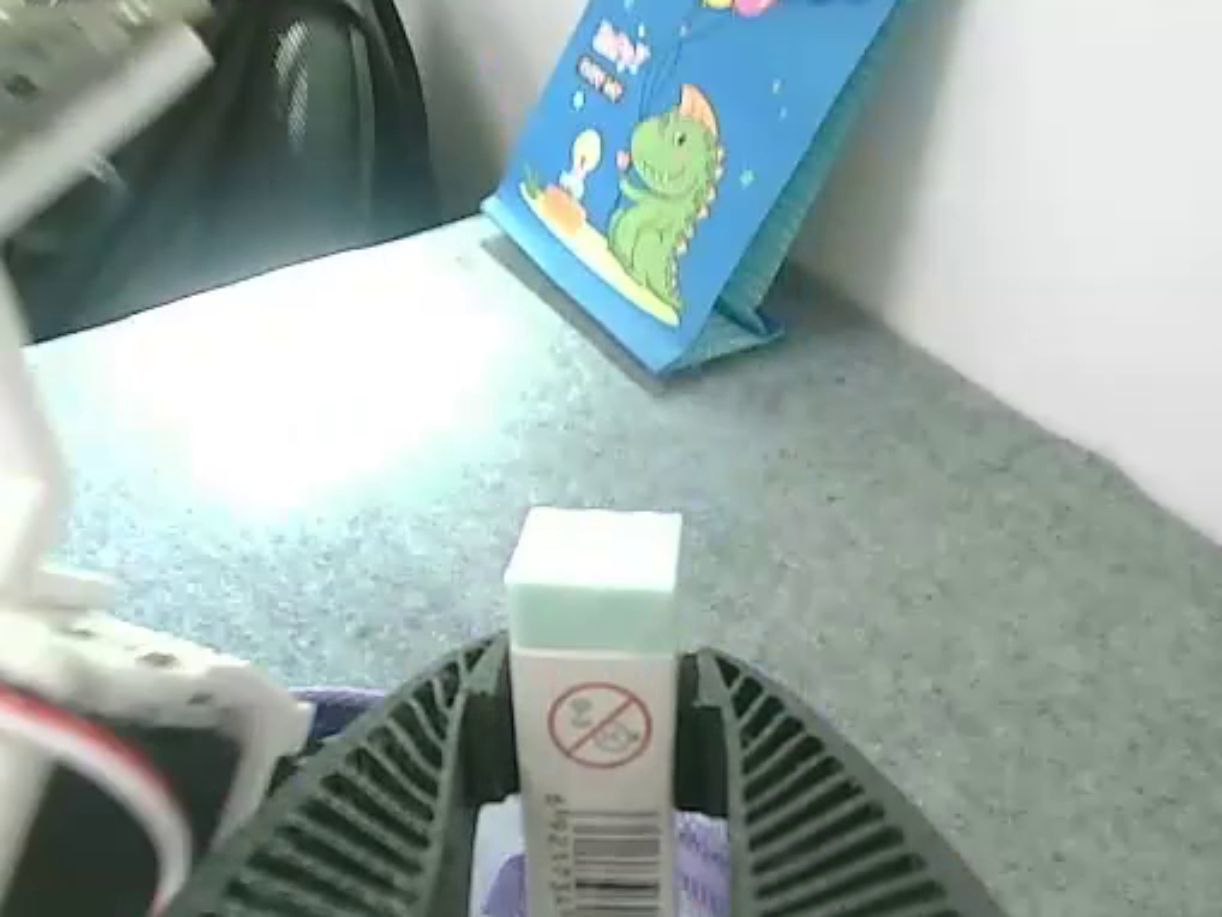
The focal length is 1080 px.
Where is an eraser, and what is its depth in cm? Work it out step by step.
Position in the image: (598, 814)
Endpoints: (518, 775), (672, 776)
Span in pixels = √((672 - 518)² + (776 - 775)²) = 154 px
Real span ≈ 1.7 cm
Depth = focal length · real span / span in pixels = 1080 · 1.7 / 154 = 11.9 cm
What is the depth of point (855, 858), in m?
0.09
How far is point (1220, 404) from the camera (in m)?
0.46
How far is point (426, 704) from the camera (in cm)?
11.3
